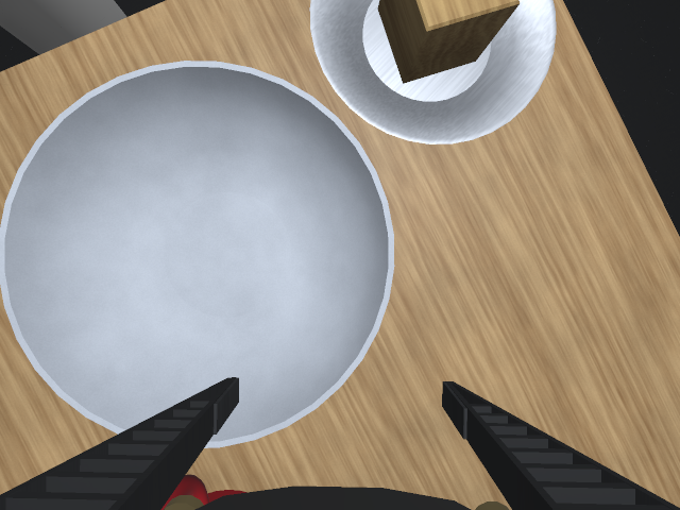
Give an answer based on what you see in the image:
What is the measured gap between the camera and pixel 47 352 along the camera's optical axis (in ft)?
0.53

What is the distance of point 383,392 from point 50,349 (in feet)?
0.59

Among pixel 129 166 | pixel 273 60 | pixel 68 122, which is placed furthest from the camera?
pixel 273 60

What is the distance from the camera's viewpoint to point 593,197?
0.22 metres

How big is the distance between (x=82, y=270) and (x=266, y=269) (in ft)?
0.33

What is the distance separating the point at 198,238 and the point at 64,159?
7.4 centimetres

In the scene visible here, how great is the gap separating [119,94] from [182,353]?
14.2 centimetres

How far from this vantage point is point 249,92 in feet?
0.57

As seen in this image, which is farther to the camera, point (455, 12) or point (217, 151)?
point (217, 151)

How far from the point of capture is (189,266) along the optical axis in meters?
0.20

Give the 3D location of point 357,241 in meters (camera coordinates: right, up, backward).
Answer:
(0.010, 0.008, -0.188)

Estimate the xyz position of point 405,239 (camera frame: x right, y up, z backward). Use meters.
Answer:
(0.042, 0.010, -0.215)

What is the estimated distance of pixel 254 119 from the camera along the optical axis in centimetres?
18.6

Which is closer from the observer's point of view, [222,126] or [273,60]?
[222,126]

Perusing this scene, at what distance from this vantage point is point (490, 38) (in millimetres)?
192

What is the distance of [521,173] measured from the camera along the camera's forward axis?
22.1 cm

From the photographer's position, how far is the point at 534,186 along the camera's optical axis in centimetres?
22.1

